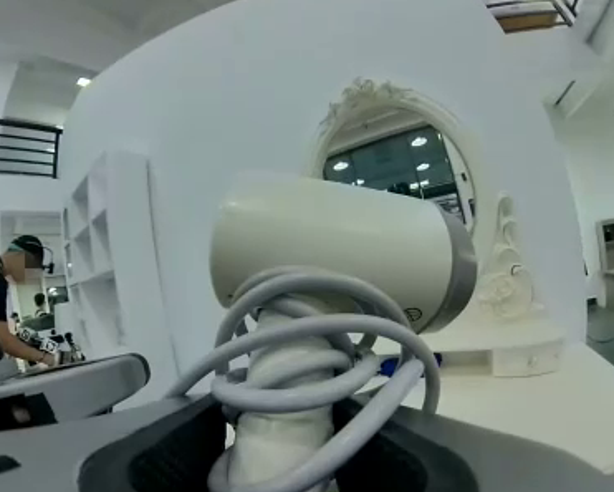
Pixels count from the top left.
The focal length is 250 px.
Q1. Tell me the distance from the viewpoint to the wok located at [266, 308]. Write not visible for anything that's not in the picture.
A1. not visible

Q2. Where in the image do you see the cream plastic hair dryer, and how far from the camera (in centimeters)? Write not visible for anything that's not in the picture.
A2. [325, 249], 10.9cm

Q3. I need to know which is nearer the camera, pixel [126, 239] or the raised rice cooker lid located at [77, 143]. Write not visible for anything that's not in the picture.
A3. not visible

